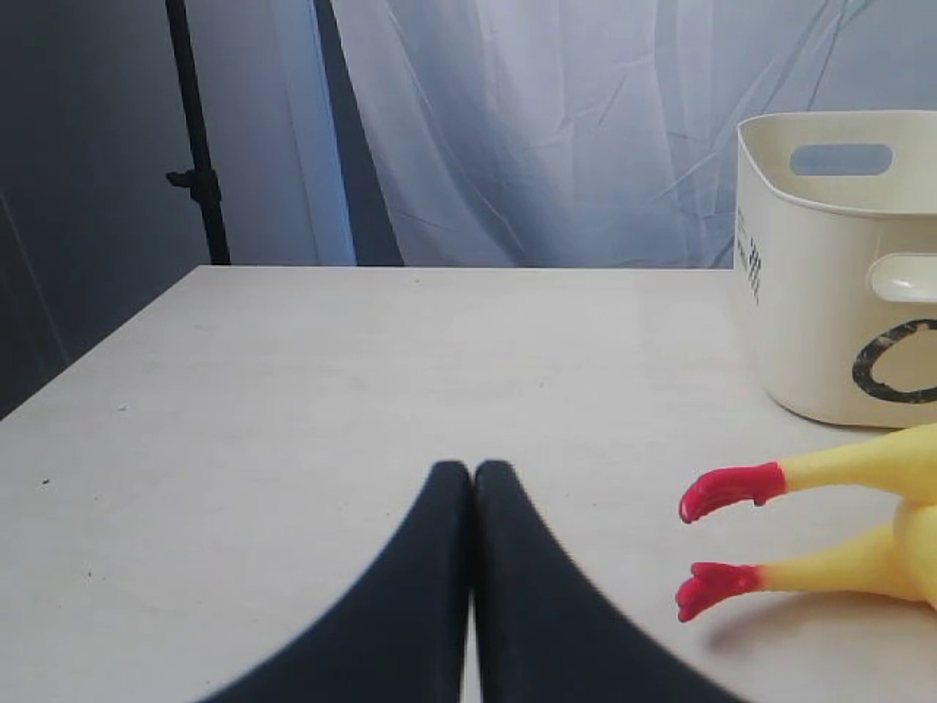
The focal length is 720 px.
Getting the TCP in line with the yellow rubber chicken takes 18 centimeters to the right and 14 centimeters down.
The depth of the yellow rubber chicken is 32 centimeters.
